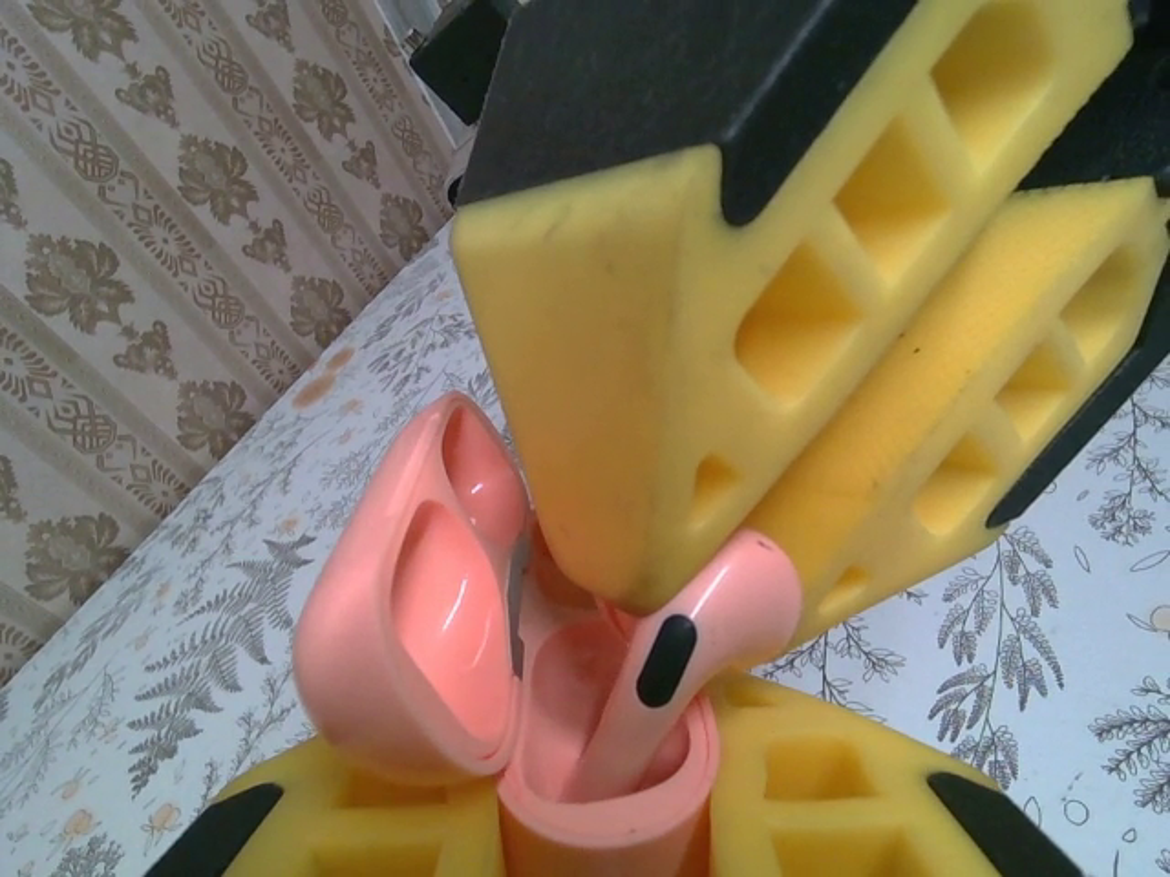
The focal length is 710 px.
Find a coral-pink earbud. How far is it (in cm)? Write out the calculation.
Location: (737, 612)
Endpoints: (588, 741), (785, 555)
Span in pixels = sqrt((785 - 588)^2 + (741 - 555)^2) = 271 px
Physical span: about 2.5 cm
Depth = focal length * physical span / span in pixels = 710 * 2.5 / 271 = 6.5 cm
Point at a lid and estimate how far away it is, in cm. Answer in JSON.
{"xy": [436, 625], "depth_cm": 6.7}
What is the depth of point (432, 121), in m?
0.770
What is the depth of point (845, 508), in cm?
6.7
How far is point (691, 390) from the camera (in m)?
0.051
